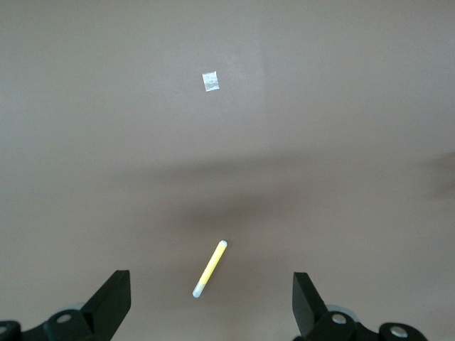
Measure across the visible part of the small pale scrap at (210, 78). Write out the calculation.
Physical size: about 2.8 cm
Edge pixels: (209, 72), (212, 89)
Apparent size = sqrt((212 - 209)^2 + (89 - 72)^2) = 17 px
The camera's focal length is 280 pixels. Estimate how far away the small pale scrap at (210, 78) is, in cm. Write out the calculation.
Depth = focal length * physical size / apparent size = 280 * 2.8 / 17 = 46.1 cm
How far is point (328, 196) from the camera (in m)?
0.521
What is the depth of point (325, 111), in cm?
48.5
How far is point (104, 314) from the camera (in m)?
0.120
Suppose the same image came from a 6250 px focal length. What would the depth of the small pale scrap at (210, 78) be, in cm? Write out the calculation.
Depth = focal length * physical size / apparent size = 6250 * 2.8 / 17 = 1029.4 cm
